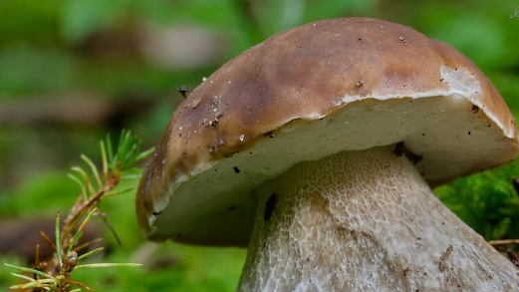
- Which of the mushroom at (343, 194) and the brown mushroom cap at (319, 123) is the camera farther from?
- The mushroom.
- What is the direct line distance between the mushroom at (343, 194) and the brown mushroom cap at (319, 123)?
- Approx. 3.9 centimetres.
